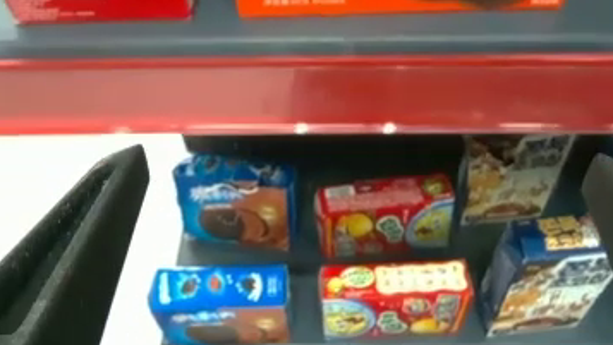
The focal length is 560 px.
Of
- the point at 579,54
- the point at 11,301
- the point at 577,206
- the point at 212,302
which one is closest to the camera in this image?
the point at 11,301

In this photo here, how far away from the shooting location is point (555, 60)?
0.265m

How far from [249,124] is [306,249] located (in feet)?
1.249

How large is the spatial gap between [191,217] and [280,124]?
0.381 meters

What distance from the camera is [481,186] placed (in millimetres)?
616

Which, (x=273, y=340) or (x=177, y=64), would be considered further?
(x=273, y=340)

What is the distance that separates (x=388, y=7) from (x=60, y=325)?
0.234 metres

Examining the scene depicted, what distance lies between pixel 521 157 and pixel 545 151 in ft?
0.084

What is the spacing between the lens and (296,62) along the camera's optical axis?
267 millimetres

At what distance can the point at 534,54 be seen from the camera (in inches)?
10.75

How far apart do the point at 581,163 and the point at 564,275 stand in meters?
0.229

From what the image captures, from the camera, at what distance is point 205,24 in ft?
0.918

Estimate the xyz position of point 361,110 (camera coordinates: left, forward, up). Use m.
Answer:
(-0.027, 0.279, 0.030)

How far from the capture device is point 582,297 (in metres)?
0.528

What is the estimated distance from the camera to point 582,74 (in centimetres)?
26.9

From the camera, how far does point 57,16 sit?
28.2 centimetres

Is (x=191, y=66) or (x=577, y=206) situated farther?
(x=577, y=206)

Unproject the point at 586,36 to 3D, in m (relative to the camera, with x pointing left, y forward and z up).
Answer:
(-0.136, 0.271, 0.066)

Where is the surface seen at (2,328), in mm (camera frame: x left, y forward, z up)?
(46, 84, -24)

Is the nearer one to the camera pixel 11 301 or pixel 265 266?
pixel 11 301

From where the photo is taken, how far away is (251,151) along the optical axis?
65.1cm

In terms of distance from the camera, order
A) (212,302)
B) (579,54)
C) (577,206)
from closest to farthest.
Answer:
(579,54)
(212,302)
(577,206)

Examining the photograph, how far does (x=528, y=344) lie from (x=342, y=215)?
0.234 m
